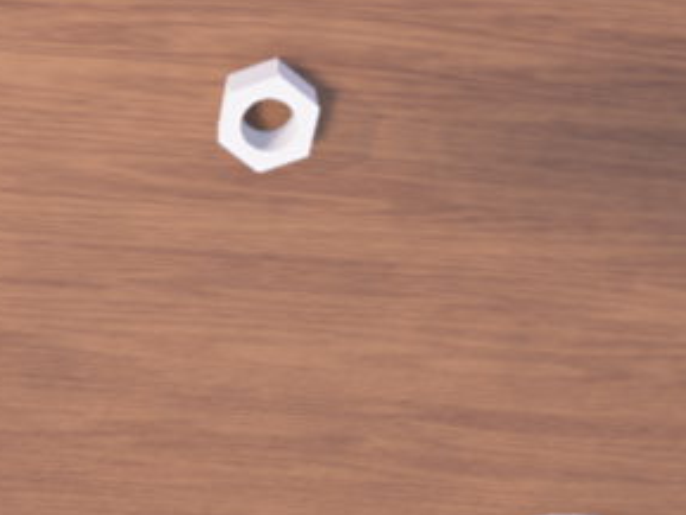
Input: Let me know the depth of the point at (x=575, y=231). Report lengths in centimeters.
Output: Roughly 33.1 centimeters.
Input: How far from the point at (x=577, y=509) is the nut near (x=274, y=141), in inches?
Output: Roughly 8.0 inches.
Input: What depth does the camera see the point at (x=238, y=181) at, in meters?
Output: Roughly 0.308 meters.
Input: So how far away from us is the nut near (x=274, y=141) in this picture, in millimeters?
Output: Roughly 295 millimeters.
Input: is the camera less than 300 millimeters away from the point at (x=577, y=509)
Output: No.
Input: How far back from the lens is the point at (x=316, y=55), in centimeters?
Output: Roughly 29.0 centimeters.
